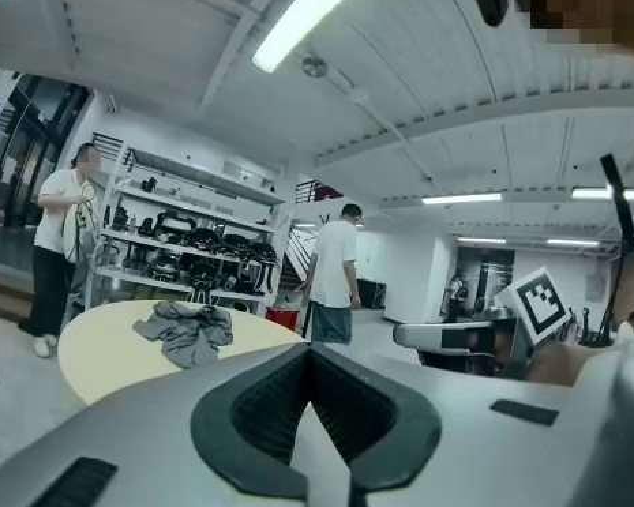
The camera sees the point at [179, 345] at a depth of 0.6 m.
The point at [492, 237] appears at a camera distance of 4.2 m.
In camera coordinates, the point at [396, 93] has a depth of 1.6 m.
